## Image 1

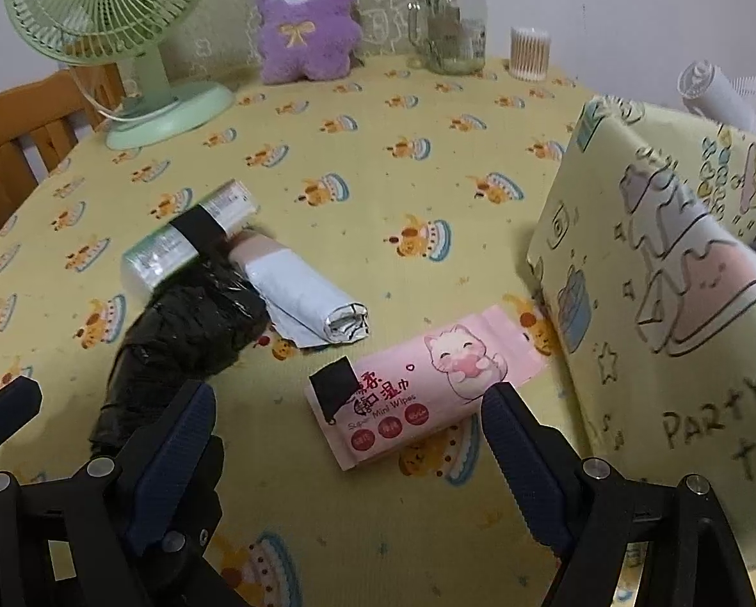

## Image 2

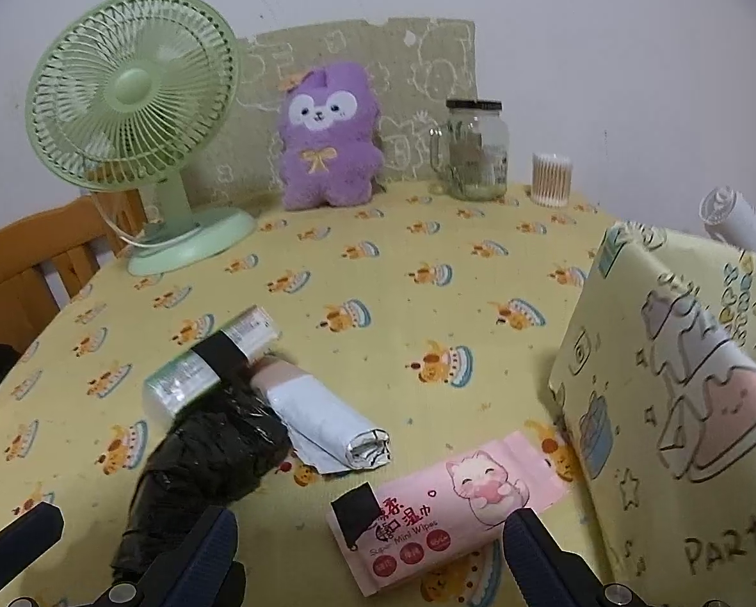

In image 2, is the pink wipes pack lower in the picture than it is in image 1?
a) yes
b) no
a) yes
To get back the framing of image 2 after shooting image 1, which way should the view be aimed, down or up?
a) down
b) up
b) up
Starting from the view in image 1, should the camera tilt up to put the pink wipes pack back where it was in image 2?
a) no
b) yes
b) yes
